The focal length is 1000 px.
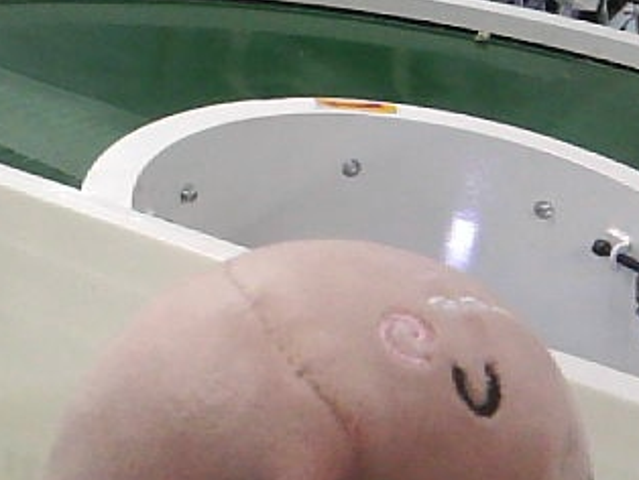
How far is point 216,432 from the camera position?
0.373 feet

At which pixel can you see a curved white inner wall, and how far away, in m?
(467, 206), 1.051 m

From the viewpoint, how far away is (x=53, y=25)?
1.245 m

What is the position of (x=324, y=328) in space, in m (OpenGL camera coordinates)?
(0.001, -0.011, -0.124)

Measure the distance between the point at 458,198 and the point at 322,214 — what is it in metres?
0.143

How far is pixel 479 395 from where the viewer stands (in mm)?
129

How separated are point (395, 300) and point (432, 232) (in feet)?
3.066

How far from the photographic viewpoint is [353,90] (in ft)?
3.974

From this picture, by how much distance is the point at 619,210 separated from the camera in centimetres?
96.8

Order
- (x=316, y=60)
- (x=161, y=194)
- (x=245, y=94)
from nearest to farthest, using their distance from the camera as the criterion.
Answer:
(x=161, y=194) < (x=245, y=94) < (x=316, y=60)

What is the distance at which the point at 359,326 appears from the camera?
12.6 cm

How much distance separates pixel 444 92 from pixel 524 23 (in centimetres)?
32.9

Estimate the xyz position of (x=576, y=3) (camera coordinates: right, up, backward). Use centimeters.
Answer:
(55.6, 51.1, -223.1)

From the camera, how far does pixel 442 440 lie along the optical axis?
122mm

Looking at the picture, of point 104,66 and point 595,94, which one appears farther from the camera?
point 595,94

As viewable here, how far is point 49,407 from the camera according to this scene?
14.50 inches

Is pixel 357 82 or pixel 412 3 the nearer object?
pixel 357 82

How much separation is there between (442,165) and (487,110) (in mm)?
209
